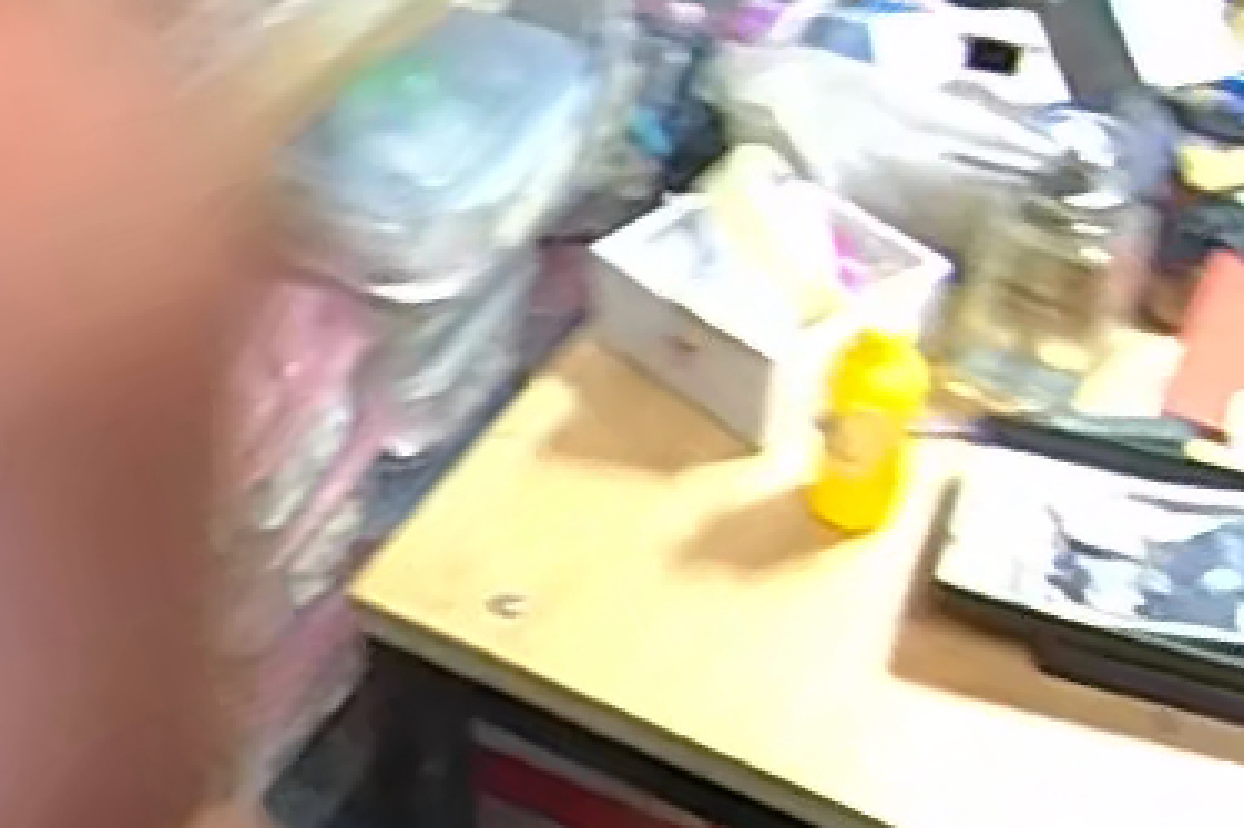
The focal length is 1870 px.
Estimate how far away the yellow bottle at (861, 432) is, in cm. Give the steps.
Edge pixels: (893, 331), (836, 533)
Real span ~ 7.8 cm
Apparent span = sqrt((893 - 836)**2 + (533 - 331)**2) = 210 px
Distance = focal length * real span / apparent span = 1870 * 7.8 / 210 = 69.5 cm
